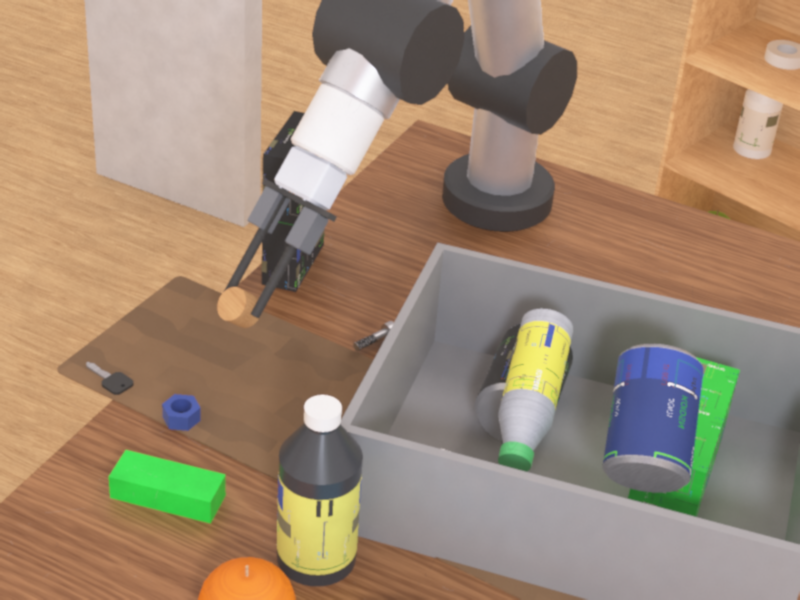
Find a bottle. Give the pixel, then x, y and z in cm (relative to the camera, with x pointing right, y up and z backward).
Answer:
[318, 497], at (-6.6, -16.1, -120.3)

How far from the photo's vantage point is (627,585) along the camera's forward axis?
1248 mm

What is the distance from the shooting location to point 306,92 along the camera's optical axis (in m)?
3.726

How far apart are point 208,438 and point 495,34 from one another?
1.741 ft

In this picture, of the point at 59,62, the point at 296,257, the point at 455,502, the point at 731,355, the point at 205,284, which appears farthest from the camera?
the point at 59,62

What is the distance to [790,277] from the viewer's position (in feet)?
5.525

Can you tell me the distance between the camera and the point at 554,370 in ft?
4.397

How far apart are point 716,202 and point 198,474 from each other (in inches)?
61.40

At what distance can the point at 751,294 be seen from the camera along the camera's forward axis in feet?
5.421

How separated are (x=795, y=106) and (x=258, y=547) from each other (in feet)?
4.161

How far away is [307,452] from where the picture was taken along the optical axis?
1.194m

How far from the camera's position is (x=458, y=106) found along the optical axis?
146.42 inches

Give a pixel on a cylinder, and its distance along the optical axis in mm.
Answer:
[237, 307], 1416 mm

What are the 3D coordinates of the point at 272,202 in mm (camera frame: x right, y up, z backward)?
(-124, 95, -1436)

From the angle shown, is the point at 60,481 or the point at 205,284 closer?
the point at 60,481

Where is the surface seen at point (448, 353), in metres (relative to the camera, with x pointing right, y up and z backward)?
(0.050, -0.055, -1.529)

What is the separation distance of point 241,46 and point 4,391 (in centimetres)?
82.7

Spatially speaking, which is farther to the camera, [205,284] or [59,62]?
[59,62]

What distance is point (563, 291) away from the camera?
145.7 cm
